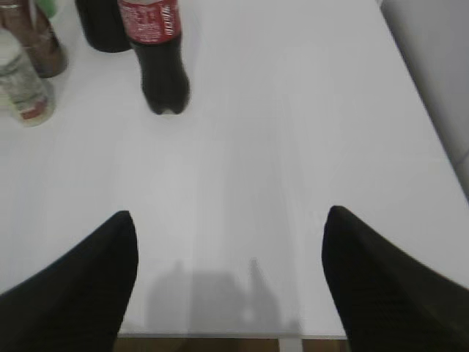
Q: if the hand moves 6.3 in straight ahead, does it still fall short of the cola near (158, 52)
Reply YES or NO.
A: YES
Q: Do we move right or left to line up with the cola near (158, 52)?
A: Left
